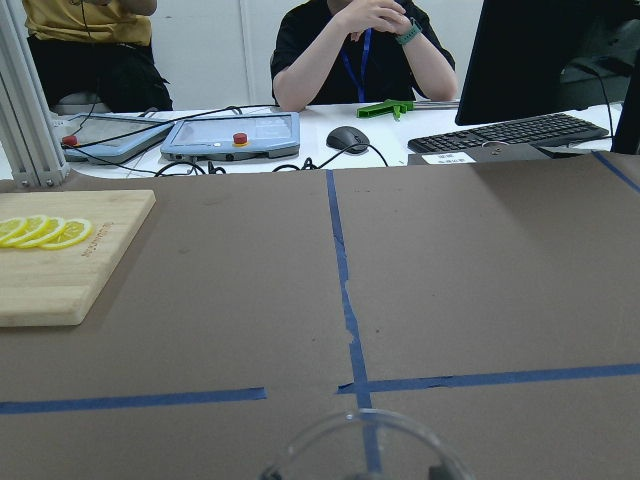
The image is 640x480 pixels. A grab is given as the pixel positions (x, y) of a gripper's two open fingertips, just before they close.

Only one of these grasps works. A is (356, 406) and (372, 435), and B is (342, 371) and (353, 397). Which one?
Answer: A

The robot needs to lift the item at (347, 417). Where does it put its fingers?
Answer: [[360, 456], [380, 395]]

